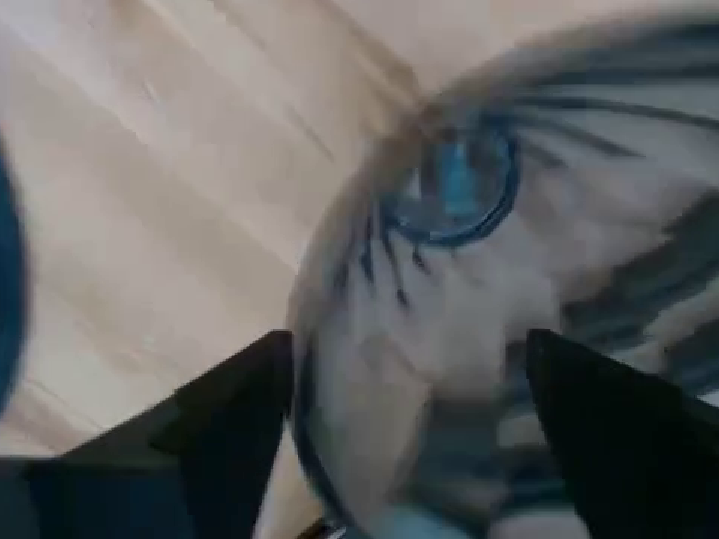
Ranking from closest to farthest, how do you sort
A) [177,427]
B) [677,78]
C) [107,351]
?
[177,427] → [677,78] → [107,351]

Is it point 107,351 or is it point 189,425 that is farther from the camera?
point 107,351

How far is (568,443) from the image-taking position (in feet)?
0.29

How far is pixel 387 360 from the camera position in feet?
0.78

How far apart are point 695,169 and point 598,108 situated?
5.1 centimetres

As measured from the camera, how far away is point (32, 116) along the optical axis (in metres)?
0.20

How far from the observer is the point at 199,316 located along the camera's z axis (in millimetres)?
228

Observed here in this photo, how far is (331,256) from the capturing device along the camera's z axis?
0.22 m

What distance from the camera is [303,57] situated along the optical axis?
18.8 centimetres

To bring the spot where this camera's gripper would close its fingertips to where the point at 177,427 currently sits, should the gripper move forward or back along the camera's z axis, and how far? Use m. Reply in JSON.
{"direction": "back", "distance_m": 0.047}

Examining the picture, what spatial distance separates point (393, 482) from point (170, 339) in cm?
13.6

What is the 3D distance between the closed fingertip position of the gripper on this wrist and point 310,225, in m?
0.12

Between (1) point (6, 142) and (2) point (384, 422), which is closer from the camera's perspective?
(1) point (6, 142)

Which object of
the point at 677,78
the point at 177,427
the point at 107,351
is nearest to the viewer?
the point at 177,427

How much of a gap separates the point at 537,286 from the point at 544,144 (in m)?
0.06

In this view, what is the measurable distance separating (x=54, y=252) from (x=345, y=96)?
0.14 m

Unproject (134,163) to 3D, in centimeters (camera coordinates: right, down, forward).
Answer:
(-9.4, -4.4, 20.2)

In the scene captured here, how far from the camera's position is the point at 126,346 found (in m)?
0.23

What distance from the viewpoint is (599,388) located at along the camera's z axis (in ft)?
0.26

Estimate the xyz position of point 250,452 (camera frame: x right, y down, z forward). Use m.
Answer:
(-0.018, 0.030, 0.079)

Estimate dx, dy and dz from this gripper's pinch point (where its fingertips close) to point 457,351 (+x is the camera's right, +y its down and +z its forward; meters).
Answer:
(0.036, 0.021, 0.128)

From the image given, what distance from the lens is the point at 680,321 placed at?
0.697 feet

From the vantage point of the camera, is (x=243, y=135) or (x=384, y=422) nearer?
(x=243, y=135)

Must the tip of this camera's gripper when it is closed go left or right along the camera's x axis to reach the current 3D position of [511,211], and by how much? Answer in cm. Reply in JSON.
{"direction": "right", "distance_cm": 5.3}

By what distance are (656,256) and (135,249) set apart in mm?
229

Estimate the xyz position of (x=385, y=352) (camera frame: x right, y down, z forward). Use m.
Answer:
(0.013, 0.040, 0.236)

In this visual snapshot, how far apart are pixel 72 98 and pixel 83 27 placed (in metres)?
0.03
